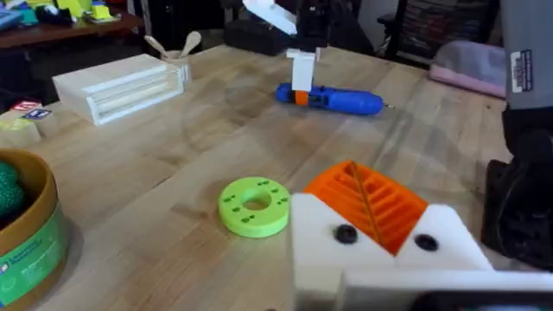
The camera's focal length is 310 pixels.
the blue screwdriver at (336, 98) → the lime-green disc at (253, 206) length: 12 inches
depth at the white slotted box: 22 inches
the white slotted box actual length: 9 inches
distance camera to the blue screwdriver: 24 inches
